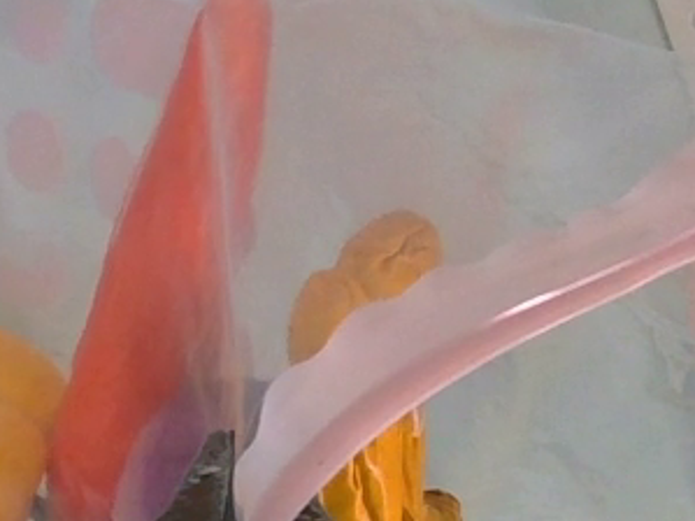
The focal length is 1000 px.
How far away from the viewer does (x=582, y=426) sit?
43.8cm

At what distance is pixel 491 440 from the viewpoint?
16.55 inches

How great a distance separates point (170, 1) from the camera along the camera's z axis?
368 millimetres

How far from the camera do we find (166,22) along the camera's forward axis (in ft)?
1.204

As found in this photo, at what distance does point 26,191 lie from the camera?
1.111 feet
